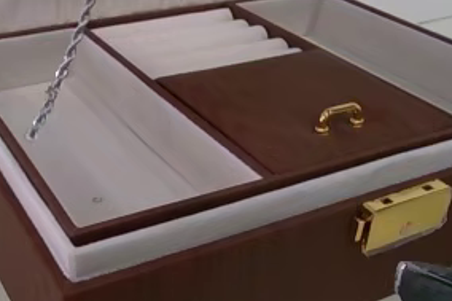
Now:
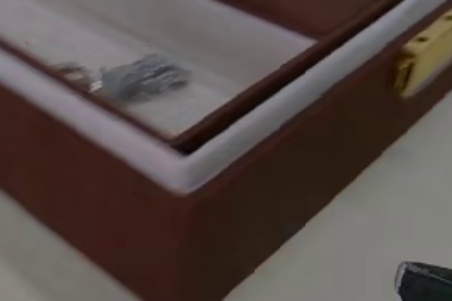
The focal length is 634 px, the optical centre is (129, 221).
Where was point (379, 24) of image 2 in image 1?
[336, 176]
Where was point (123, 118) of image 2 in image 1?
[45, 200]
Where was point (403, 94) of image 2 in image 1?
[364, 251]
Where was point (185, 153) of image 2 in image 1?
[77, 243]
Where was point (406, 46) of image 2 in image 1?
[366, 204]
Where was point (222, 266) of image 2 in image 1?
out of view
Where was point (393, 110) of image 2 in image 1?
[361, 266]
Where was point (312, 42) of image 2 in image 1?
[258, 177]
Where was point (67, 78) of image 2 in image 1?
[23, 159]
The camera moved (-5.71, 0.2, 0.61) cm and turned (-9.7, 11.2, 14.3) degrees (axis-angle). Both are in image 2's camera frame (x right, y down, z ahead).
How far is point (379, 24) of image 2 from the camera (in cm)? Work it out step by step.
Match in image 1: (336, 176)
Lens distortion: small
With the camera's turn undone = (336, 176) rotated by (9.7, -11.2, -14.3) degrees = (180, 36)
Disparity in x = 180 - 379 = -199 px
Pixels from centre = 180 - 129 = 51 px
Depth = (focal length * move right - pixels from centre * move ahead) / disparity = (634 * (-5.71) - 51 * 0.61) / (-199) = (-3620.14 - 31.11) / (-199) = -3651.25 / (-199) = 18.3 cm
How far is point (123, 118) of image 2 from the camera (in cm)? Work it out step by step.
Match in image 1: (45, 200)
Lens distortion: small
With the camera's turn undone = (45, 200) rotated by (9.7, -11.2, -14.3) degrees = (-105, 127)
Disparity in x = -105 - 123 = -228 px
Pixels from centre = -105 - 129 = -234 px
Depth = (focal length * move right - pixels from centre * move ahead) / disparity = (634 * (-5.71) - (-234) * 0.61) / (-228) = (-3620.14 - (-142.74)) / (-228) = -3477.4 / (-228) = 15.3 cm
